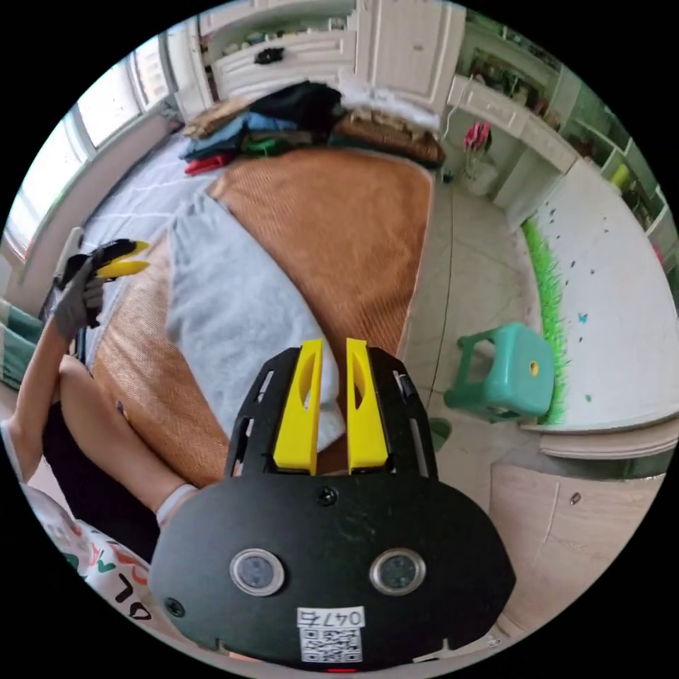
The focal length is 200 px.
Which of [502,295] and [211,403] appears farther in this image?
[502,295]

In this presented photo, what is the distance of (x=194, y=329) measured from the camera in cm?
27.4

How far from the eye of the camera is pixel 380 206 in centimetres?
37.7

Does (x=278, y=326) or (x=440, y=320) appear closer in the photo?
(x=278, y=326)

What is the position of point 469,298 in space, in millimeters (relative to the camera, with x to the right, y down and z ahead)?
(696, -241, 908)

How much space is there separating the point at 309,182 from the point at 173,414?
0.581 m

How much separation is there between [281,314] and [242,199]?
0.388 metres

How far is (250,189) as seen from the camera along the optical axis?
403 mm

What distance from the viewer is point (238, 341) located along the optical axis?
261 millimetres

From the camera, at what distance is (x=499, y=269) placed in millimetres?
972

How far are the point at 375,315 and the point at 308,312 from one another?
10.4 centimetres

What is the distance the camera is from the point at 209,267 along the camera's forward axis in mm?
309

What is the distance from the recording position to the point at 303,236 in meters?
0.343

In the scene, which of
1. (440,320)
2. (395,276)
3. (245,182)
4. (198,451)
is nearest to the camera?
(198,451)

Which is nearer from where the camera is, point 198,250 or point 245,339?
point 245,339

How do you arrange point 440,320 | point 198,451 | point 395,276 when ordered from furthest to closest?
point 440,320 > point 395,276 > point 198,451

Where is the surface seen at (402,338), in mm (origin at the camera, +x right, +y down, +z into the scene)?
(99, -8, 297)

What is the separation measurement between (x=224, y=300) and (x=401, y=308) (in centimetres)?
28.6

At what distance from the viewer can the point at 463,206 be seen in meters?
1.107

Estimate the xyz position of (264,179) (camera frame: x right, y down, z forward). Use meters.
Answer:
(-0.206, -0.455, 0.416)

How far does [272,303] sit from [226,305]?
0.266 ft

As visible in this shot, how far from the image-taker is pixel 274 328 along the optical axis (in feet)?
0.860

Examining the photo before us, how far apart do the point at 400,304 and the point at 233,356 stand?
27.0 centimetres
